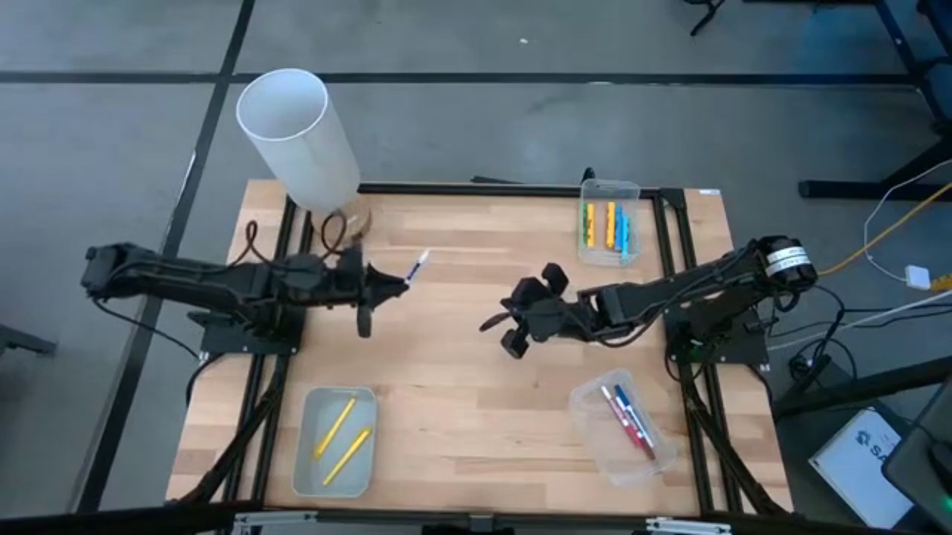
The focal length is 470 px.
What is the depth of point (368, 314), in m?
0.80
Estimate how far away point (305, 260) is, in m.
0.75
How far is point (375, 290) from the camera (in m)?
0.83
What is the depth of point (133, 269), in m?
0.74
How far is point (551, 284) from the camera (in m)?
0.88
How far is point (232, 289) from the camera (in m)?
0.77
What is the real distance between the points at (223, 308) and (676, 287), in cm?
79.0
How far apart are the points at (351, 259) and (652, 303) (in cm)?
48.4
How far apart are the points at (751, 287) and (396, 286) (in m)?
0.57
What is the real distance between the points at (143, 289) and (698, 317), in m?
1.00
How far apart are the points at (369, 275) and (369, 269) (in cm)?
1.1
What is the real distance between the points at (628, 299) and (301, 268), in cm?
51.0
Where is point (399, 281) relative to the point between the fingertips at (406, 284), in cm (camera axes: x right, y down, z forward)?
-1.3, -0.6, -0.7
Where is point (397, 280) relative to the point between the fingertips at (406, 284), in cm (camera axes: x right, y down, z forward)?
-1.5, -0.9, -1.0
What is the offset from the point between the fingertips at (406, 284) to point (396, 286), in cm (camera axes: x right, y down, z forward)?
-1.6, 0.2, -1.9
